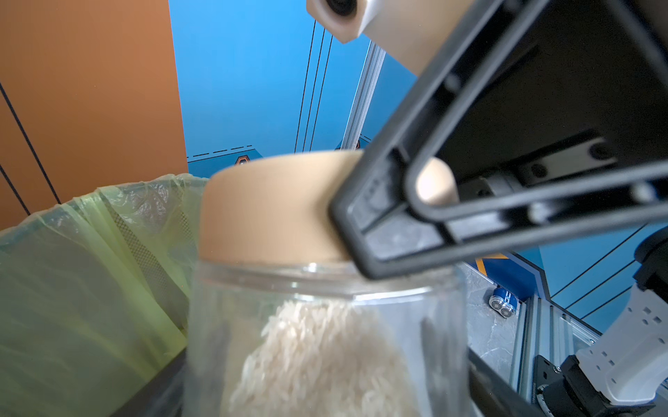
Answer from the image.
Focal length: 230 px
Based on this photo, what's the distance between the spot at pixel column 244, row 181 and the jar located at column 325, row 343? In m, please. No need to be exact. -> 0.04 m
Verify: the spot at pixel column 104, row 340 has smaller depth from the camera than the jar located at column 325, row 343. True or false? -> false
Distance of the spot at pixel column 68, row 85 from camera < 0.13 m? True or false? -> false
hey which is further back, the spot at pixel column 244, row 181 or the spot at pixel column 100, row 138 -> the spot at pixel column 100, row 138
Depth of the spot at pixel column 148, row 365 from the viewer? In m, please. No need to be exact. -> 0.26 m
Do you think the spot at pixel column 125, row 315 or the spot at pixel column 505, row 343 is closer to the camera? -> the spot at pixel column 125, row 315
